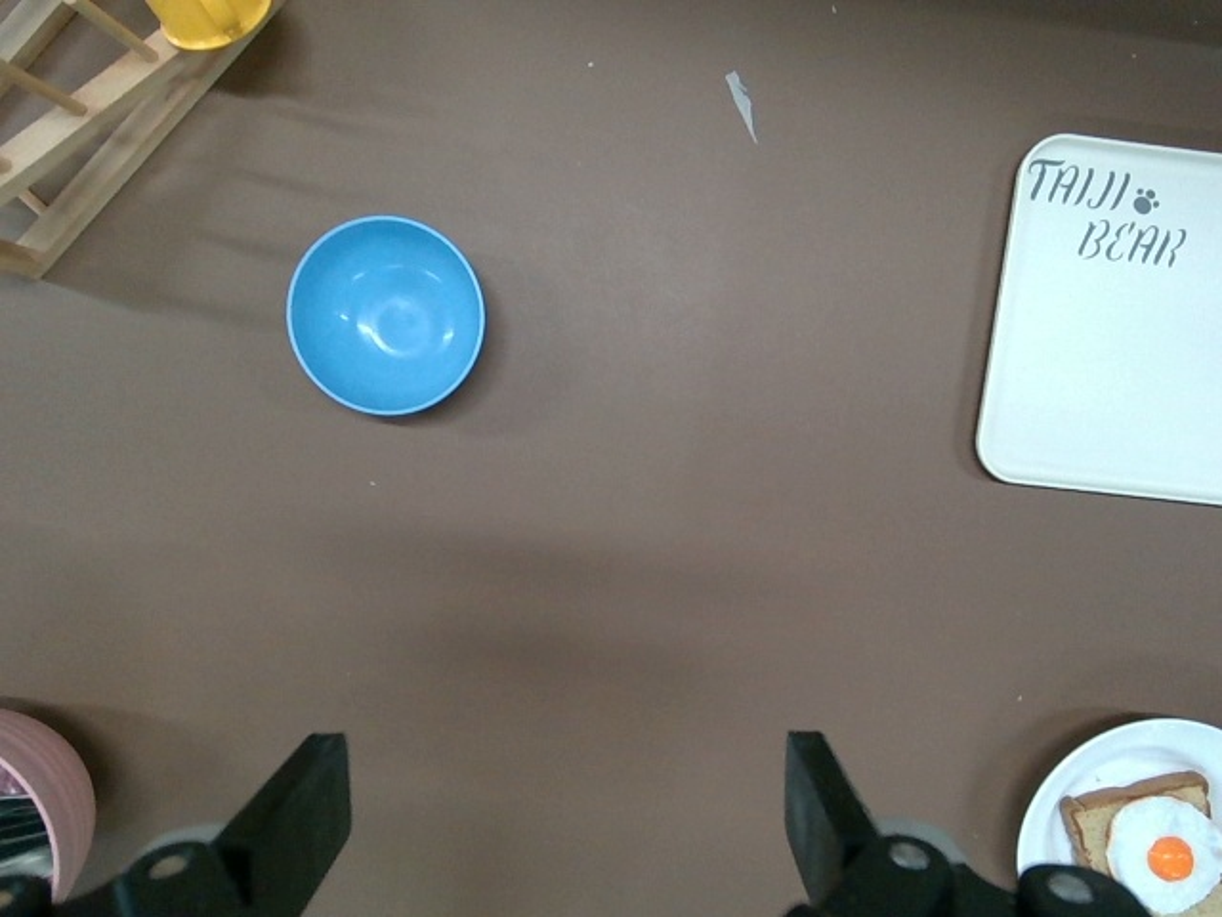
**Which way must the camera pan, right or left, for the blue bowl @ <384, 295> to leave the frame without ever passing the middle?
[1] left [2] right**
2

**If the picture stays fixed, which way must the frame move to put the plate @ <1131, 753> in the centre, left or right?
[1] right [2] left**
1

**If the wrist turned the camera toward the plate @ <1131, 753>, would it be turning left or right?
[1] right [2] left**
1

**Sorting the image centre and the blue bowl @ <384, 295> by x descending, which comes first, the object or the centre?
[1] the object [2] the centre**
2

